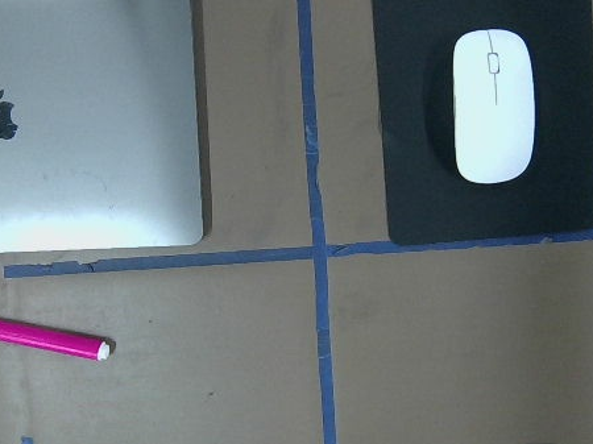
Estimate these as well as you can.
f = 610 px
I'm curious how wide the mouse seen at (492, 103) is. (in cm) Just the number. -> 5.9
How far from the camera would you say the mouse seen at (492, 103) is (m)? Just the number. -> 0.446
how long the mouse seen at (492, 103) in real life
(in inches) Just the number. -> 4.4
